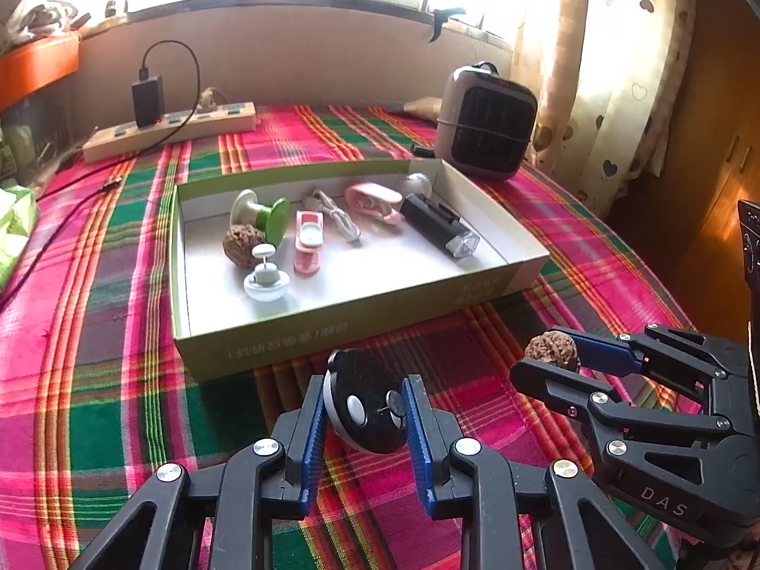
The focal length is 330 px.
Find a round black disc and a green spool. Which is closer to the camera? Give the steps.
Round black disc: at (365, 403), depth ≈ 10.6 cm
Green spool: at (265, 215), depth ≈ 20.2 cm
Compare the depths: 10.6 < 20.2
Closer: round black disc
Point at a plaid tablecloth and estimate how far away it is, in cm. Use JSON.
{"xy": [101, 418], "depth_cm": 11.8}
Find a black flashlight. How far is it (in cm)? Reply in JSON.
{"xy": [439, 226], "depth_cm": 23.8}
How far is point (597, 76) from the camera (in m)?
0.517
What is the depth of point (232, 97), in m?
0.455
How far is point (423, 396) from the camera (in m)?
0.103
